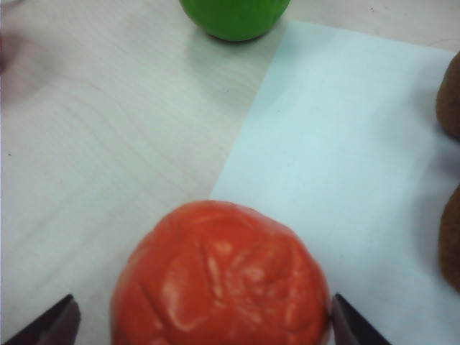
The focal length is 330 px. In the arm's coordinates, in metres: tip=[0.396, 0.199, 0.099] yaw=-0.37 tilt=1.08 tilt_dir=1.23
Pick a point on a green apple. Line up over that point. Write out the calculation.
Green apple: pixel (227, 19)
Going straight down, the gripper lands at: (203, 298)
Gap right in the image ≈ 0.000 m
Gap up in the image ≈ 0.166 m
Image right, in the arm's axes = (cos(yaw), sin(yaw)) = (cos(-0.37), sin(-0.37)) = (0.932, -0.362)
Image up, in the arm's axes = (-sin(yaw), cos(yaw)) = (0.362, 0.932)
Move = gap right · image right + gap up · image up = 0.000 · (0.932, -0.362) + 0.166 · (0.362, 0.932) = (0.060, 0.155) m
Target = tip + move = (0.396, 0.199) + (0.060, 0.155) = (0.456, 0.354) m
Distance to move = √(0.060² + 0.155²) = 0.166 m
Lined up before the move (within 0.02 m)? 0.166 ≥ 0.02, so no
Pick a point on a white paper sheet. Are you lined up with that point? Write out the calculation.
White paper sheet: pixel (342, 154)
Going straight down, the gripper lands at: (203, 298)
Gap right in the image ≈ 0.065 m
Gap up in the image ≈ 0.089 m
Image right, in the arm's axes = (cos(yaw), sin(yaw)) = (cos(-0.37), sin(-0.37)) = (0.932, -0.362)
Image up, in the arm's axes = (-sin(yaw), cos(yaw)) = (0.362, 0.932)
Move = gap right · image right + gap up · image up = 0.065 · (0.932, -0.362) + 0.089 · (0.362, 0.932) = (0.093, 0.059) m
Target = tip + move = (0.396, 0.199) + (0.093, 0.059) = (0.489, 0.258) m
Distance to move = √(0.093² + 0.059²) = 0.110 m
Lined up (within 0.02 m)? 0.110 ≥ 0.02, so no
